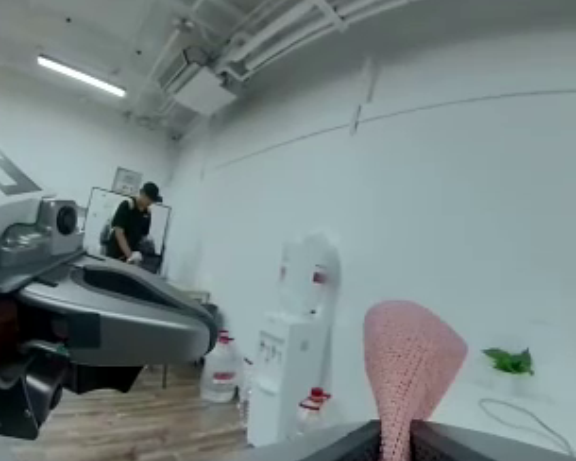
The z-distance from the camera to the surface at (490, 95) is 1.17 m.
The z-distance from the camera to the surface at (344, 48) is 2.30 m.
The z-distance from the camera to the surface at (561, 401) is 0.59 m.
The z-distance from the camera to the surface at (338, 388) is 1.47 m.
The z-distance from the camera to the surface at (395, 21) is 1.93 m.
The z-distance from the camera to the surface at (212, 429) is 1.74 m.
